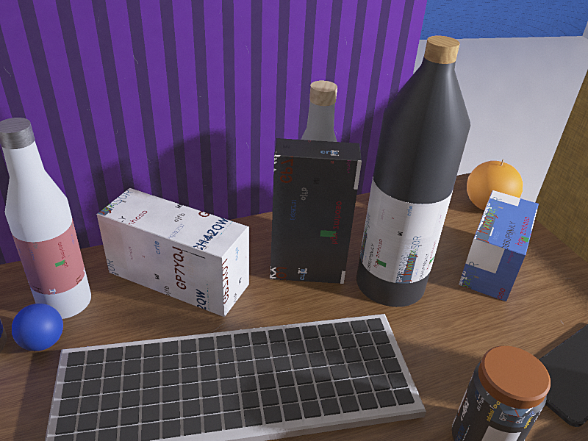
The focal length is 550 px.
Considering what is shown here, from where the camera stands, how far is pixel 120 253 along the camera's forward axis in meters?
0.653

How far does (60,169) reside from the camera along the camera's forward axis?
0.914 meters

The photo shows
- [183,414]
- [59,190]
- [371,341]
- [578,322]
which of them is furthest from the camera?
[578,322]

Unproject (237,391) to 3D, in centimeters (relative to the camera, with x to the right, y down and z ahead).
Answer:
(-5.6, 16.9, 53.9)

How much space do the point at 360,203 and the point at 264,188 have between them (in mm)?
315

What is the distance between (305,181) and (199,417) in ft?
0.867

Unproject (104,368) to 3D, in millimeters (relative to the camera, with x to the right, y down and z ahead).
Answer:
(-194, 151, 556)

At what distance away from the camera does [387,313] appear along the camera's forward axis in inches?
25.78

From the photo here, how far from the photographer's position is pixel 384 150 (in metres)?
0.562

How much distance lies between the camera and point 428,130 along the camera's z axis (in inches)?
20.51

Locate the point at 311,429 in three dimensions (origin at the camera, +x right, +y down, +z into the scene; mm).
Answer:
(16, 199, 518)

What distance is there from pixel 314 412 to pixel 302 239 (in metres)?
0.204

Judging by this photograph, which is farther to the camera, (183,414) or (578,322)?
(578,322)

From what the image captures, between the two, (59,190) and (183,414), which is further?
(59,190)

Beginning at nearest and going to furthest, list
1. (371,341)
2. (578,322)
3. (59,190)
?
1. (59,190)
2. (371,341)
3. (578,322)

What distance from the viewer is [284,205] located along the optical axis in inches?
24.36

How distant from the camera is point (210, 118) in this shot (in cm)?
96.2

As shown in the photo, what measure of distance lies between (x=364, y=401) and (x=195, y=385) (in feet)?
0.551

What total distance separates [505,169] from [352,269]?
281 millimetres

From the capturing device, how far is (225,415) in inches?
20.36

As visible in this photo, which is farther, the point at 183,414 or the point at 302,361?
the point at 302,361

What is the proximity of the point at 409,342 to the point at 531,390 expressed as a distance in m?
0.185

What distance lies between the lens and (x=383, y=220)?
0.600 metres
